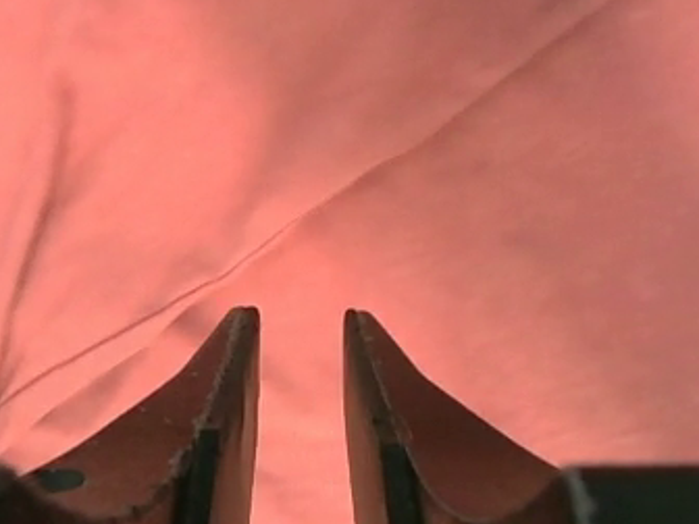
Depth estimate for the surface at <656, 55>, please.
Its depth is about 20.0 centimetres.
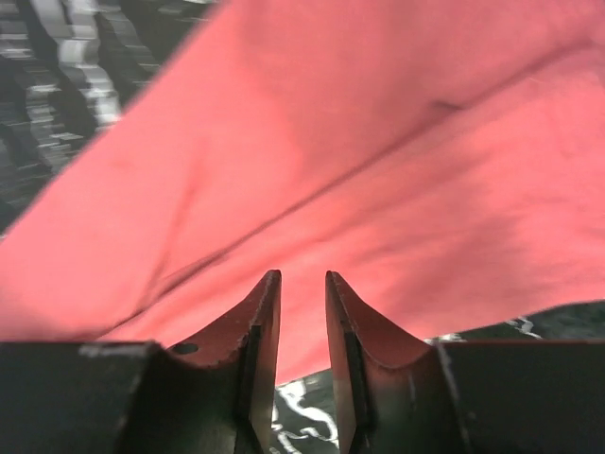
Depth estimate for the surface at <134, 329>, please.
Its depth is about 31.6 centimetres.
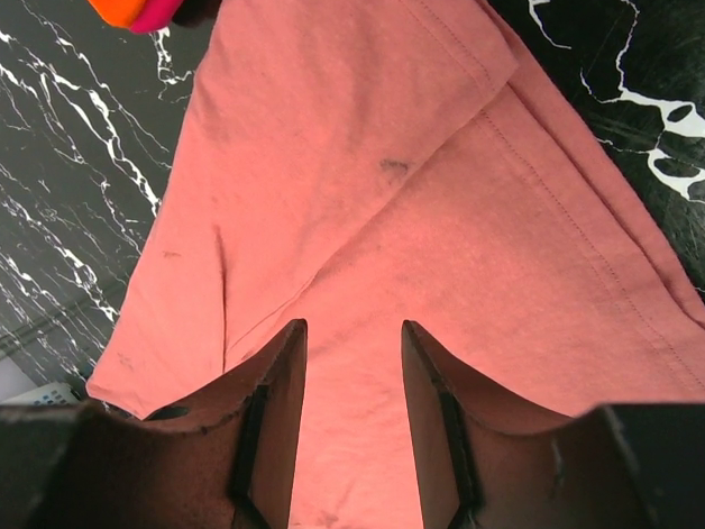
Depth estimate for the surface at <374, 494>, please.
Its depth is about 38.8 centimetres.
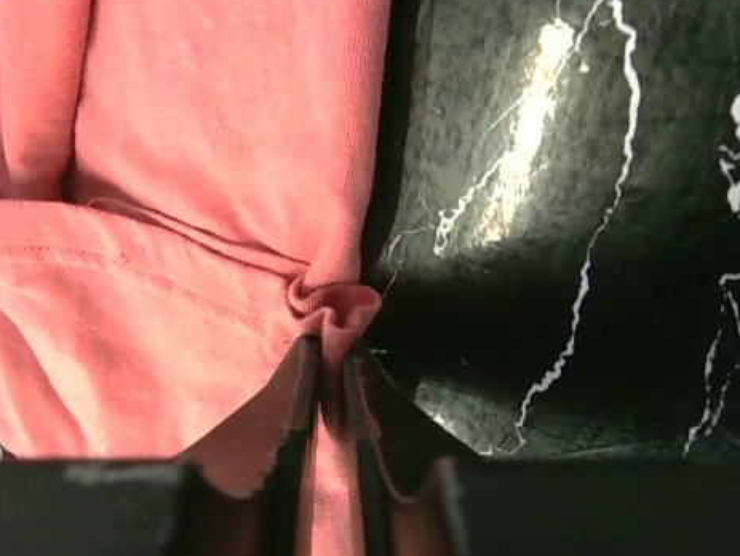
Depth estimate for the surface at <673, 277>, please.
Its depth is about 10.2 centimetres.
